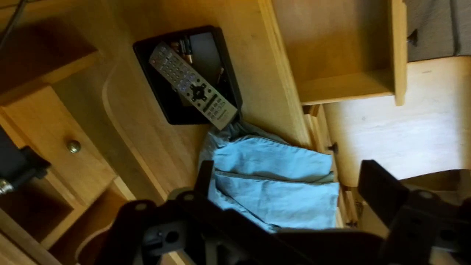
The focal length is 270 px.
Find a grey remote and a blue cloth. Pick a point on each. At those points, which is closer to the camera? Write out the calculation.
Grey remote: at (191, 86), depth ≈ 46.5 cm
Blue cloth: at (272, 194), depth ≈ 58.9 cm
Compare the depths: 46.5 < 58.9
Answer: grey remote
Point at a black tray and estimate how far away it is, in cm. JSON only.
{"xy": [229, 66], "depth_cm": 46.5}
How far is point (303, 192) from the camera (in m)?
0.578
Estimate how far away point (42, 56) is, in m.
0.551
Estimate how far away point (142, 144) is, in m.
0.709
